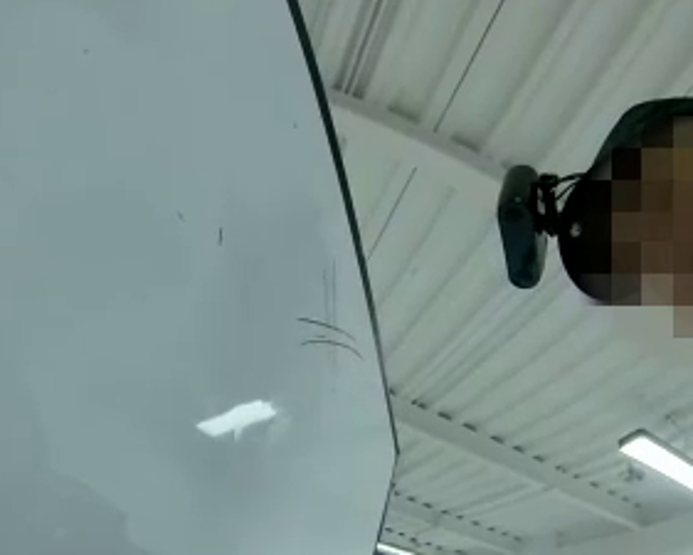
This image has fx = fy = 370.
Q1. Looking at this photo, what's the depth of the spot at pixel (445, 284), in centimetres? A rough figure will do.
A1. 203 centimetres

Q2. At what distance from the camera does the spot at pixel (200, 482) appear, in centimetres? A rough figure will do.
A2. 20 centimetres

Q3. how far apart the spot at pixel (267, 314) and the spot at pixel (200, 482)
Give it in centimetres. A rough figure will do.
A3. 14 centimetres

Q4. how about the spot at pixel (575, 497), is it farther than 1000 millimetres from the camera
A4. yes

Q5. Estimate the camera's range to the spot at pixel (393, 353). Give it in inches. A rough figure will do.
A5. 96 inches

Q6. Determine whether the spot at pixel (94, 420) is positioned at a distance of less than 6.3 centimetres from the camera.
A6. no

